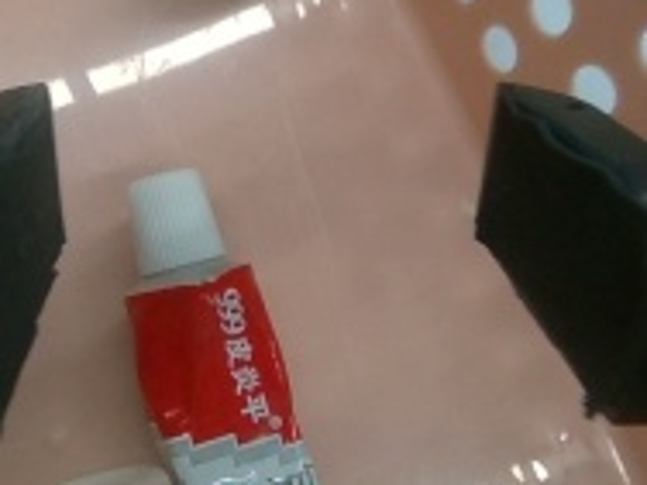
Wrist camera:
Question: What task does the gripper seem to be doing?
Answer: Reaching to pick up a tube

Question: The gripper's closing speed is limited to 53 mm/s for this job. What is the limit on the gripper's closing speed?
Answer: 53 mm/s

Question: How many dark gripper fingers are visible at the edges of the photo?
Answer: Two

Question: What's the camera depth reading for the surface at (39, 273) (centimetres)? Round it. Digits only.
Answer: 9

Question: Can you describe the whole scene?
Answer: A partly squeezed red and silver tube with a white ribbed cap lies on a shiny pinkish surface, between two black gripper fingers. White lettering runs along the tube. An orange-brown area with pale round spots is in the upper right corner, and part of a pale object shows at the bottom edge.

Question: Is the small ointment tube at (228, 421) nearer to the point the photo was taken from than the surface at (497, 472)? Return a boolean.
Answer: True

Question: Depth reading at the surface at (287, 438) (centimetres)? Round it. Digits only.
Answer: 12

